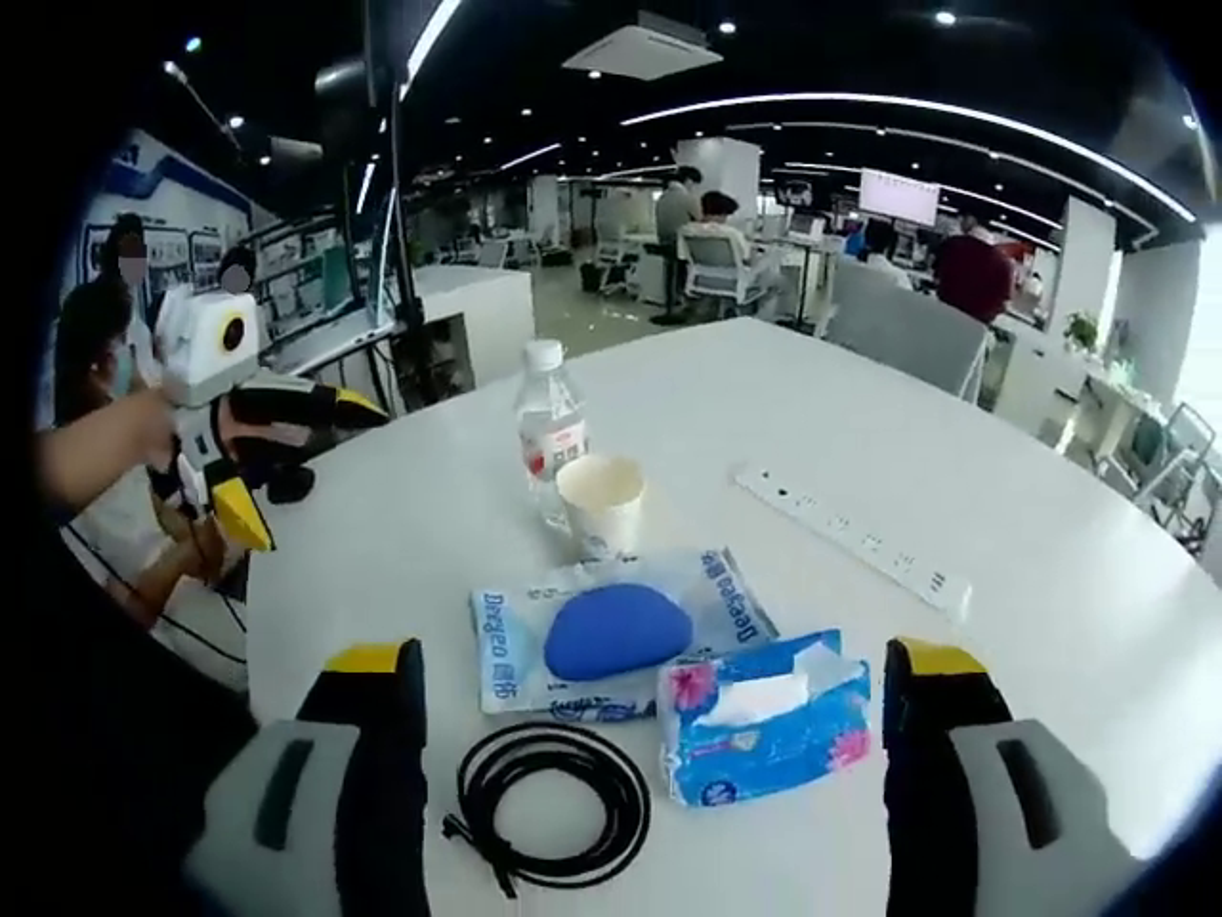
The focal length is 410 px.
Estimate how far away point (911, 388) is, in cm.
70.7
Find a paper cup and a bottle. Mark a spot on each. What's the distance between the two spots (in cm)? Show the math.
Paper cup: at (600, 488), depth ≈ 33.8 cm
Bottle: at (554, 434), depth ≈ 33.3 cm
Offset in the image plane ≈ 5.9 cm
Depth offset = 33.8 - 33.3 = 0.5 cm
Distance = √(offset in the image plane² + depth offset²) = √(5.9² + 0.5²) = 5.9 cm
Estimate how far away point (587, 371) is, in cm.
72.9
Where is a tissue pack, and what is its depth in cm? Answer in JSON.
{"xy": [760, 721], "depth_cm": 19.4}
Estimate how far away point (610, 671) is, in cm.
26.5
